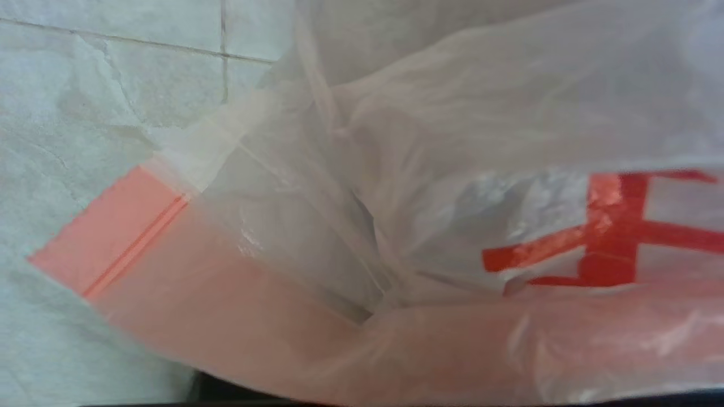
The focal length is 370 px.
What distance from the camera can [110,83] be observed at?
1.015ft

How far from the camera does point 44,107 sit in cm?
31.6

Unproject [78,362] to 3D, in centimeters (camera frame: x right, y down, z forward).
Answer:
(-43.3, 24.1, 56.9)

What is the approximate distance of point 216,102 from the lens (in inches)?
12.95

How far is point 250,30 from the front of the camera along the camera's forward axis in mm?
296

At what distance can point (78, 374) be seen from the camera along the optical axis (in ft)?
1.933

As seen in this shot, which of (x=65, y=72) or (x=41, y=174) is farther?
(x=41, y=174)

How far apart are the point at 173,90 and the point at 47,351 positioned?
1.592ft

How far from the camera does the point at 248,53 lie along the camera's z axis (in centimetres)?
30.6

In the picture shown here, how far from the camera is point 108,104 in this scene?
320mm

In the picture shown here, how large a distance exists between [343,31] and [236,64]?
0.309 ft

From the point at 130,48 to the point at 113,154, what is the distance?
4.24 inches

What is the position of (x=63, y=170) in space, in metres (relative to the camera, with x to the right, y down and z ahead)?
(-0.286, -0.034, 0.356)

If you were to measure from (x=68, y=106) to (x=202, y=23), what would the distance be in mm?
143

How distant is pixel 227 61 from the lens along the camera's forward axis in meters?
0.308

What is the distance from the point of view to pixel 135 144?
0.346 metres

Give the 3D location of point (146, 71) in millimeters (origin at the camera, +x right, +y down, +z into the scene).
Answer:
(-177, -112, 306)

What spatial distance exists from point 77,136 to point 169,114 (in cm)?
8.8

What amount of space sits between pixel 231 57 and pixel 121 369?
55.8 cm
